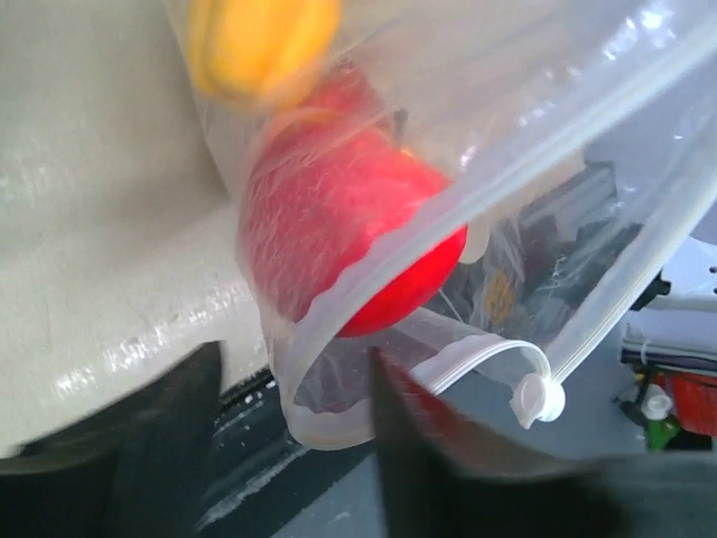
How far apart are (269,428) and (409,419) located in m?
0.297

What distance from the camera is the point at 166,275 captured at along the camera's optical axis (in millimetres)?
305

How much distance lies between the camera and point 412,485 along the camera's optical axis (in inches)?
3.38

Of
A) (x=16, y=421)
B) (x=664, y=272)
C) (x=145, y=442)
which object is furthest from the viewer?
(x=664, y=272)

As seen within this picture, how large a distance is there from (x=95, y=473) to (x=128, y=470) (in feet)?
0.039

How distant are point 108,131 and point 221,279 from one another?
0.118 meters

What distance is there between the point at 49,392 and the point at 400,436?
0.822 feet

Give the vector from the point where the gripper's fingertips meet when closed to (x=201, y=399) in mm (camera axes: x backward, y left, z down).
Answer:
(29, 20, 8)

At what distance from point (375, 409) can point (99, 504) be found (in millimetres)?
82

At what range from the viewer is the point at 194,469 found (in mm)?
113

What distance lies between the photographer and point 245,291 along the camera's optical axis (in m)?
0.346

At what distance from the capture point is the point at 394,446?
102mm

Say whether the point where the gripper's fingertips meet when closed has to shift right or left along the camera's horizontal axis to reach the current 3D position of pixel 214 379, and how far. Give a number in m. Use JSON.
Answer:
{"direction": "left", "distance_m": 0.020}

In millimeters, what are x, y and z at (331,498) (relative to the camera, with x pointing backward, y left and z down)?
(-401, 24, 191)

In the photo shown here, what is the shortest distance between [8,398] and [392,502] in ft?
0.800

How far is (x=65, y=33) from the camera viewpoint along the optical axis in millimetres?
258

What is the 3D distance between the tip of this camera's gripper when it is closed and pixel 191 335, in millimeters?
197

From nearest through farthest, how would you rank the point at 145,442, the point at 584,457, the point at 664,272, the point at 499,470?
the point at 499,470 → the point at 145,442 → the point at 664,272 → the point at 584,457

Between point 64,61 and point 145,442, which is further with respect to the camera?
point 64,61

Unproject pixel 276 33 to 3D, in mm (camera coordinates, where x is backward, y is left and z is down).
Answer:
(-167, 29, -83)

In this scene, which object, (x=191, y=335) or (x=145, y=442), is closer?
(x=145, y=442)

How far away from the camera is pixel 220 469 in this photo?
332 millimetres

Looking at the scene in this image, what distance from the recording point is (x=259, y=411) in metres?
0.353

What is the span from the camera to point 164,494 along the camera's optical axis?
90mm

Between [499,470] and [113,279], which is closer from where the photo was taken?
[499,470]

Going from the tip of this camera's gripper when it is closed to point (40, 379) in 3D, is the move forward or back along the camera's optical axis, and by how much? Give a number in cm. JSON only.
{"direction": "forward", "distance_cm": 11.1}

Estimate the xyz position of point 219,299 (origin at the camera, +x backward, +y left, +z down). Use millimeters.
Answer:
(-332, 98, 22)
